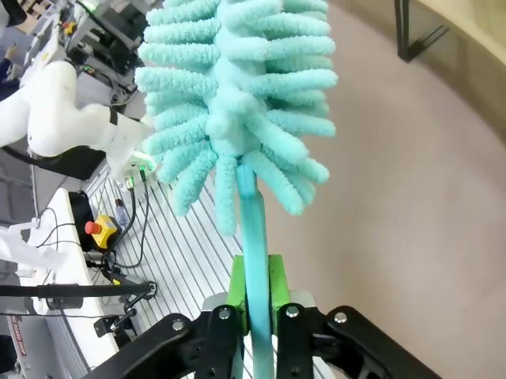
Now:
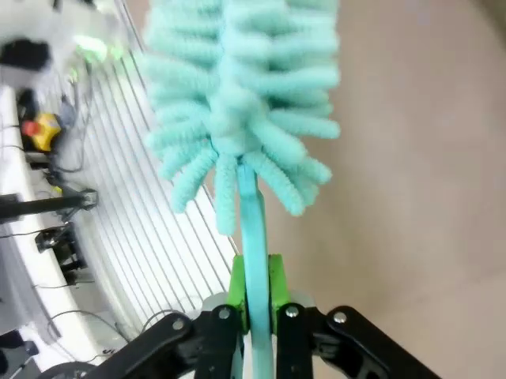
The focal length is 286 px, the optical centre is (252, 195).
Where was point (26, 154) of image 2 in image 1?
[85, 252]
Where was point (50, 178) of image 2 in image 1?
[108, 272]
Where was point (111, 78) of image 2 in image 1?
[164, 185]
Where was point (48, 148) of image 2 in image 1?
[105, 246]
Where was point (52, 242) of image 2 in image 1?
[112, 326]
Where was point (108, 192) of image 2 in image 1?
[167, 284]
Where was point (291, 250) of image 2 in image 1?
[336, 304]
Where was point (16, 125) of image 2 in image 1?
[72, 223]
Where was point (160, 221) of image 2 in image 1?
hidden
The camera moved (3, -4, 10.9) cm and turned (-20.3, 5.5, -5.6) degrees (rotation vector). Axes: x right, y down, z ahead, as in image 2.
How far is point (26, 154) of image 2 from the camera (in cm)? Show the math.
Same point in image 1: (85, 252)
Lens distortion: too large to triangulate
Depth by eye ~ 61.9 cm
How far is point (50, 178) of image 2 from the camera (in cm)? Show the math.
Same point in image 1: (108, 272)
Lens distortion: too large to triangulate
Depth by eye ~ 66.7 cm
